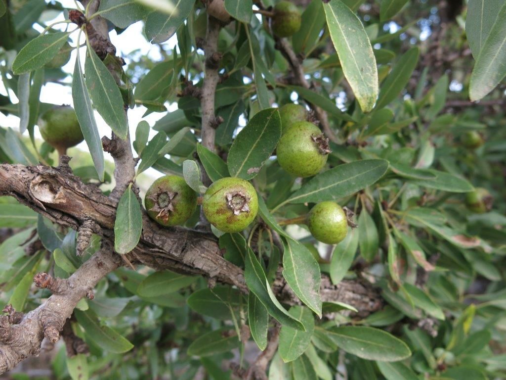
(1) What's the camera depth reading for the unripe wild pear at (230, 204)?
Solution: About 10.5 in.
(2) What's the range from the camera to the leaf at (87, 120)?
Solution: About 11.1 in.
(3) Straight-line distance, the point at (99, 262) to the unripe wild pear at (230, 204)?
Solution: About 2.7 in.
